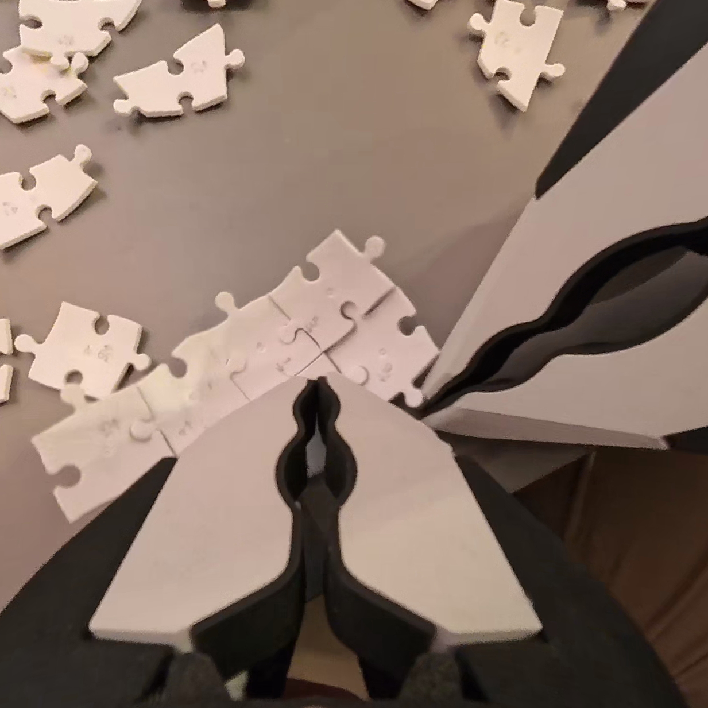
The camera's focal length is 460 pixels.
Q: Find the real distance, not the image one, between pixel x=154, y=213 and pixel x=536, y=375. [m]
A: 0.129 m
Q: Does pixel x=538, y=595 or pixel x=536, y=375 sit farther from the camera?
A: pixel x=536, y=375
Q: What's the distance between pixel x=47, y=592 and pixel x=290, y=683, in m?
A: 0.096 m
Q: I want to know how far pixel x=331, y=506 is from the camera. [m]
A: 0.139 m
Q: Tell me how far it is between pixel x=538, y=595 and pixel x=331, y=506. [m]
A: 0.082 m
